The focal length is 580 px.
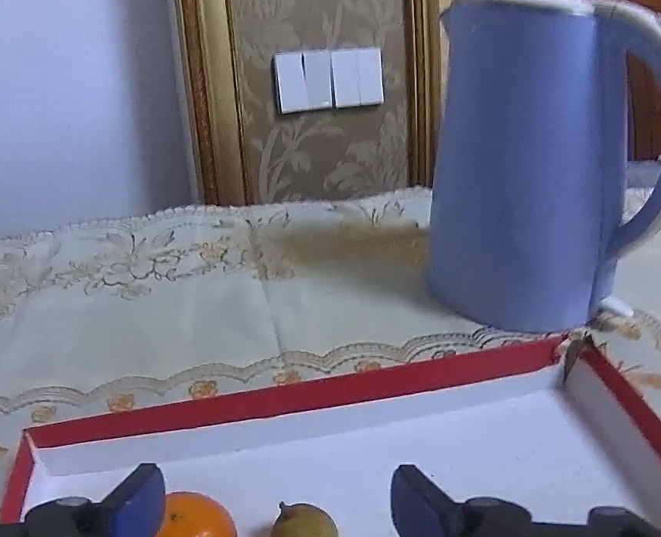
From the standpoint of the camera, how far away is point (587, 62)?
1.085 feet

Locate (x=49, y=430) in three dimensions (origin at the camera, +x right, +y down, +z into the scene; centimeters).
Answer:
(-14.7, 8.3, 26.8)

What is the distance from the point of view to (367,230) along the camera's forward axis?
22.28 inches

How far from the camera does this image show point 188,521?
0.700 ft

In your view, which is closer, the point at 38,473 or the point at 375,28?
the point at 38,473

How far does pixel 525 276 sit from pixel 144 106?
0.695 meters

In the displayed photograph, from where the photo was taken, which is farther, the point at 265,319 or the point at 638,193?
the point at 638,193

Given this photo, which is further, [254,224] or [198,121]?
[198,121]

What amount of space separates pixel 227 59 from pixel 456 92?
0.499 metres

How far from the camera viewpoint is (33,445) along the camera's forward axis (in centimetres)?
26.6

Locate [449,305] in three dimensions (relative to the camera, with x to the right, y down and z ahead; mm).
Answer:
(90, 27, 433)

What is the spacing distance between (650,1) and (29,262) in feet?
4.196

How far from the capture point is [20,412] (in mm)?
326

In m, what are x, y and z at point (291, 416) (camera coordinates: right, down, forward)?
(-0.020, 0.078, 0.298)

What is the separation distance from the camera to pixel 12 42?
745 millimetres

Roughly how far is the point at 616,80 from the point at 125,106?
0.738 meters

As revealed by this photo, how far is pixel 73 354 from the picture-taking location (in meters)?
0.386

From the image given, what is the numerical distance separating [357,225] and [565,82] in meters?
0.283

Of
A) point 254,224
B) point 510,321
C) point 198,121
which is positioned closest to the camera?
point 510,321

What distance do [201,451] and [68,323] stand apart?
0.200 m

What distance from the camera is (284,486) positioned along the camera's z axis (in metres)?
0.274

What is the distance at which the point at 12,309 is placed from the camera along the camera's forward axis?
44.4cm

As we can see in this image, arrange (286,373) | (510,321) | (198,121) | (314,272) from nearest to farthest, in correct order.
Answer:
(286,373) → (510,321) → (314,272) → (198,121)
